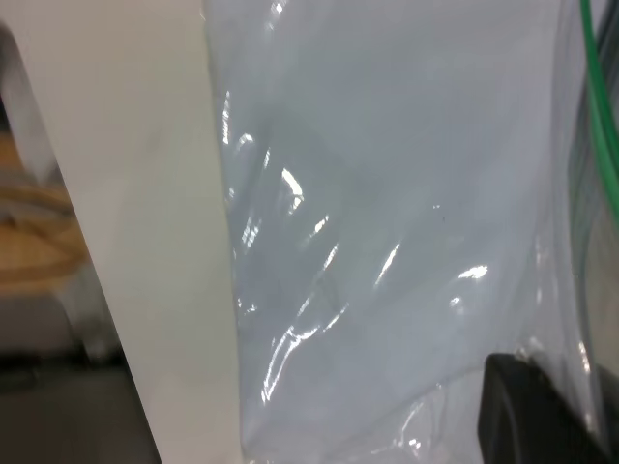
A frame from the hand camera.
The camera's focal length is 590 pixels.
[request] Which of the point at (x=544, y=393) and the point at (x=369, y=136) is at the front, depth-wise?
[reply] The point at (x=544, y=393)
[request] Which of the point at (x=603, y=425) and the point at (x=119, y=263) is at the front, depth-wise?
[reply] The point at (x=603, y=425)
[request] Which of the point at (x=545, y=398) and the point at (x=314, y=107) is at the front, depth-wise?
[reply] The point at (x=545, y=398)
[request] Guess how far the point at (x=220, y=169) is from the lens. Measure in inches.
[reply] 11.4 inches
